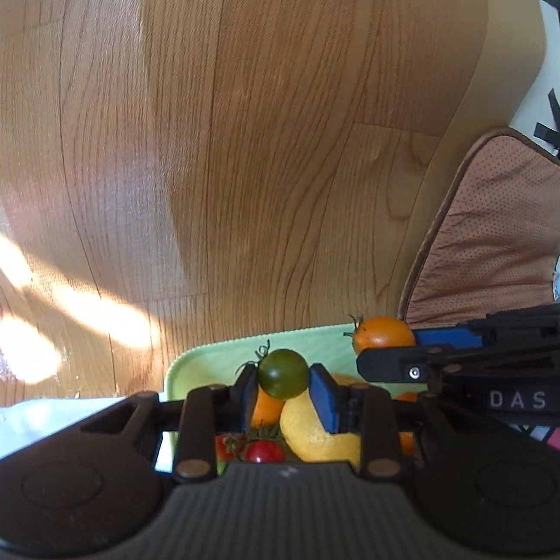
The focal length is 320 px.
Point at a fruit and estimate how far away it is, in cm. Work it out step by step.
Location: (284, 369)
Edges: (283, 348), (283, 400)
Apparent span = 400 - 348 = 52 px
True span ~ 2.5 cm
Depth = focal length * true span / apparent span = 320 * 2.5 / 52 = 15.4 cm
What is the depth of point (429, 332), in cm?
17.7
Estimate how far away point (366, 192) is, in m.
0.240
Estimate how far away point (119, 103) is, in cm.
13.6
